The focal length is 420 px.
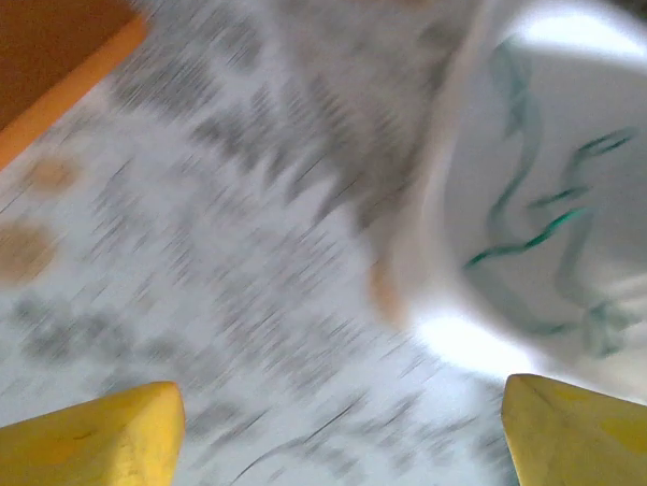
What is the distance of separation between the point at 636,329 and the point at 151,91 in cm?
29.2

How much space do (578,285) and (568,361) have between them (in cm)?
5.1

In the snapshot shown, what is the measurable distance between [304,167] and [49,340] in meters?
0.141

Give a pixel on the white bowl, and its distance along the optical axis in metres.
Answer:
(460, 311), 0.196 metres

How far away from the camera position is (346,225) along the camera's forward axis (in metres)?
0.223

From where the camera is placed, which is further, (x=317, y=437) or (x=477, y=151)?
(x=477, y=151)

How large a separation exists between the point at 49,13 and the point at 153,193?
10.0 cm

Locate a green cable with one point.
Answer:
(534, 240)

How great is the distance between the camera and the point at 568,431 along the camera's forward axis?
67 mm

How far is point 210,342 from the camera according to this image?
0.595 feet

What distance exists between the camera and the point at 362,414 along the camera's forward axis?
18.6cm

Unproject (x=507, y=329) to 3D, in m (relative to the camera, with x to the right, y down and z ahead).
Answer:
(0.098, 0.046, 0.219)

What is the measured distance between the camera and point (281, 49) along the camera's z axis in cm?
26.0

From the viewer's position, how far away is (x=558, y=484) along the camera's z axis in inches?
2.77

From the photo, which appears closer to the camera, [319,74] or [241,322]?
[241,322]

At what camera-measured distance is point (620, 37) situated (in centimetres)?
26.3

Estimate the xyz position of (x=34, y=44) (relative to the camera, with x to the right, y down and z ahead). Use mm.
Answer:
(-133, -91, 196)

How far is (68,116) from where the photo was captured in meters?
0.204

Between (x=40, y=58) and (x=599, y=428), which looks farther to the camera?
(x=40, y=58)
